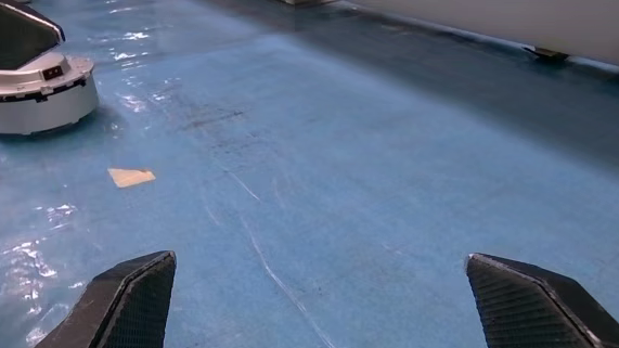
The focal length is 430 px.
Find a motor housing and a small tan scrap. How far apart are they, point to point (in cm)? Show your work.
Motor housing: at (27, 107), depth ~ 32.8 cm
Small tan scrap: at (132, 176), depth ~ 30.9 cm
Gap across the image ~ 10.4 cm
Depth gap = 32.8 - 30.9 = 1.9 cm
Straight-line distance = sqrt(gap across the image**2 + depth gap**2) = sqrt(10.4**2 + 1.9**2) = 10.6 cm
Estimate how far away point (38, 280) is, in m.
0.226
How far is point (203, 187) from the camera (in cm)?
29.7
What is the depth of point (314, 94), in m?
0.430
